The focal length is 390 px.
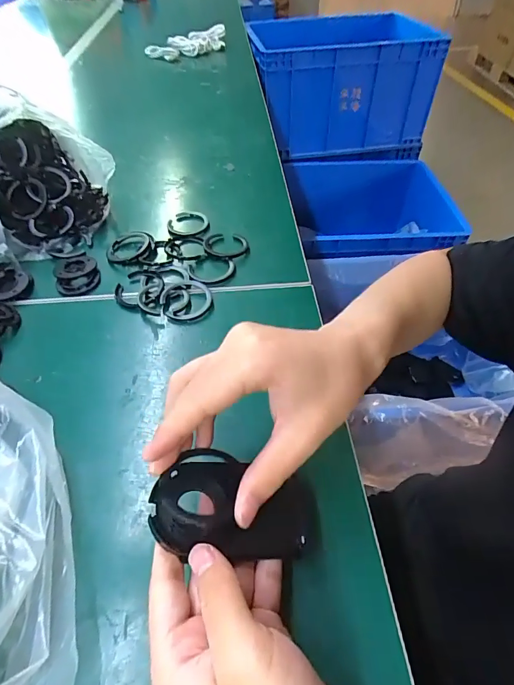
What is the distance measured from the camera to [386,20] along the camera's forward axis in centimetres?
108.0

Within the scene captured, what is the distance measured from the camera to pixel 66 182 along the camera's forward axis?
48.1 cm

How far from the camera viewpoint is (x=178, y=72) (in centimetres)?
93.2

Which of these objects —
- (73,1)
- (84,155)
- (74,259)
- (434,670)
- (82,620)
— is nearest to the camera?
(82,620)

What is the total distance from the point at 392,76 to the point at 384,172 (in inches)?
10.16

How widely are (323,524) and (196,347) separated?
0.185 m

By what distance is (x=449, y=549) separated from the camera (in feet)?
1.150

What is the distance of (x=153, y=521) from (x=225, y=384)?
86 mm

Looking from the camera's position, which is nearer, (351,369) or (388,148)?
(351,369)

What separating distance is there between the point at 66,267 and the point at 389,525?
19.09 inches

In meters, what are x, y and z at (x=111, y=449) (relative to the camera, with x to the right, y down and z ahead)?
(-0.108, 0.080, 0.292)

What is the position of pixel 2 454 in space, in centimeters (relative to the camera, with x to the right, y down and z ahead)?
(-17.3, 7.7, 26.6)

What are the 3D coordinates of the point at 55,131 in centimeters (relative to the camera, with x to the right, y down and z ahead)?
(-23.1, -24.2, 44.9)

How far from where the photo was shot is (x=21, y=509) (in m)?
0.240

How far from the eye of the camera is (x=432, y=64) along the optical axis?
1.141 meters

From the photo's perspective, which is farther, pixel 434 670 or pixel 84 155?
pixel 84 155

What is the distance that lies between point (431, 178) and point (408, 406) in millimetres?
1041

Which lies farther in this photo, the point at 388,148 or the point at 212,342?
the point at 388,148

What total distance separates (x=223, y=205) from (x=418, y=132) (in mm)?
1135

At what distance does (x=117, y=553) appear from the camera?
0.249 meters

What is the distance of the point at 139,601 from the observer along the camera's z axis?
0.231 metres

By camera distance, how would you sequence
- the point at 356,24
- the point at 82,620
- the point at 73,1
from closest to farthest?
1. the point at 82,620
2. the point at 356,24
3. the point at 73,1

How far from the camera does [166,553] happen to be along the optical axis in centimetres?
20.3
